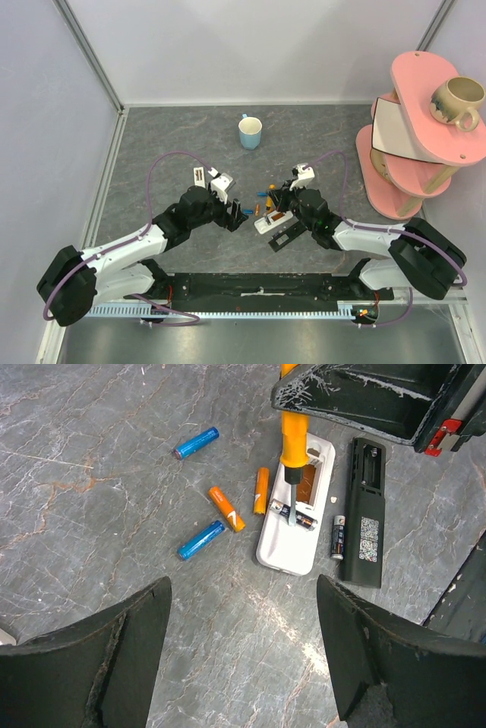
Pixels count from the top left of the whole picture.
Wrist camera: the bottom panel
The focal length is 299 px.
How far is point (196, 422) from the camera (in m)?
0.27
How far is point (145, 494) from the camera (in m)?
0.24
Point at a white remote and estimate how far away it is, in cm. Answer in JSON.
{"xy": [284, 547], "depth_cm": 24.8}
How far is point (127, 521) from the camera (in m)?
0.23
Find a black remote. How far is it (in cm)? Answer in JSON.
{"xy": [363, 515], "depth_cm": 27.8}
